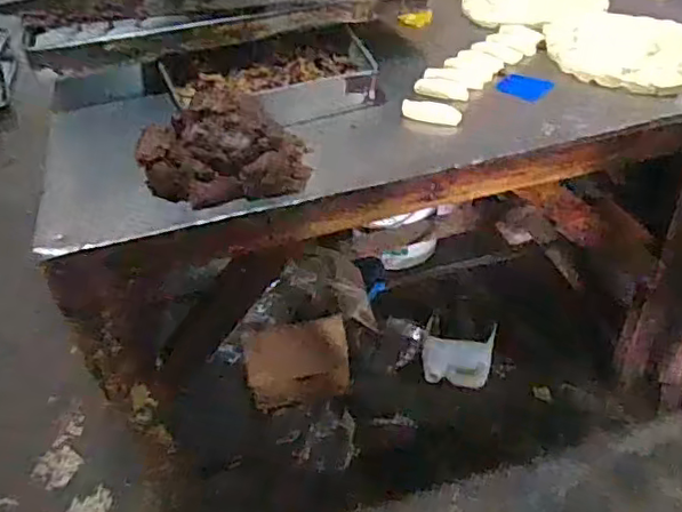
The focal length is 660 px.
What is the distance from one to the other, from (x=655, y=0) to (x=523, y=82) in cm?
64.7

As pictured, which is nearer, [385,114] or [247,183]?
[247,183]

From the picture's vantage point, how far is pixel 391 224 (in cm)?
196.3

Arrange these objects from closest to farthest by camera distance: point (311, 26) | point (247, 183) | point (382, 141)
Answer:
point (247, 183)
point (382, 141)
point (311, 26)

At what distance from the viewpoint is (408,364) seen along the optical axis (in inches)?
67.93

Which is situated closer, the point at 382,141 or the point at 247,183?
the point at 247,183

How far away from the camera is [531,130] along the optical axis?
115.4cm

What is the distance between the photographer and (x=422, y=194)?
1.065 metres

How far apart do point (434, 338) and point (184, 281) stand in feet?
2.686

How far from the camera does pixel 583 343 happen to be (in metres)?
1.796

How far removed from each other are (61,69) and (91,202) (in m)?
0.279

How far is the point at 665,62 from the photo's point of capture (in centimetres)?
120.2

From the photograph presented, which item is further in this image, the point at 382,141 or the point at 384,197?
the point at 382,141

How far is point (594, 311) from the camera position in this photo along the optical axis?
178.6 centimetres

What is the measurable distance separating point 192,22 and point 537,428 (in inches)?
48.81

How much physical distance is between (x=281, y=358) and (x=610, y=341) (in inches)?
32.90

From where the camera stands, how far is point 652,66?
3.932 ft

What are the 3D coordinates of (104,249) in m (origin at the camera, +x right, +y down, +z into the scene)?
(-0.354, -0.009, 1.006)

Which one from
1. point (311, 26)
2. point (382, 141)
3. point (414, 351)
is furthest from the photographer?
point (414, 351)

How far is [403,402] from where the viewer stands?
5.528 ft

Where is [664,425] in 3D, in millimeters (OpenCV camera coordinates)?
(785, 412, 1587)

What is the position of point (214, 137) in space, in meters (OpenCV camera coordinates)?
(-0.189, -0.176, 0.997)

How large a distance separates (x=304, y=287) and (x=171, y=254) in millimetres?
588
